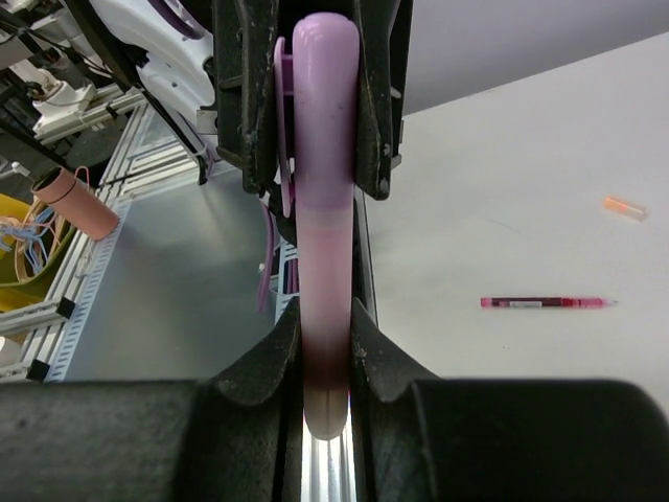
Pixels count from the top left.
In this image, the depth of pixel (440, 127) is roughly 0.626 meters.
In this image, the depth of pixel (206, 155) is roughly 0.774 meters.
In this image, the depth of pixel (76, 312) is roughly 0.669 meters.
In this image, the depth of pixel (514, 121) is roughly 0.577 meters.
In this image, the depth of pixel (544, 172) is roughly 0.508 meters.
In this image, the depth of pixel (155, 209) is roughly 0.770 meters.
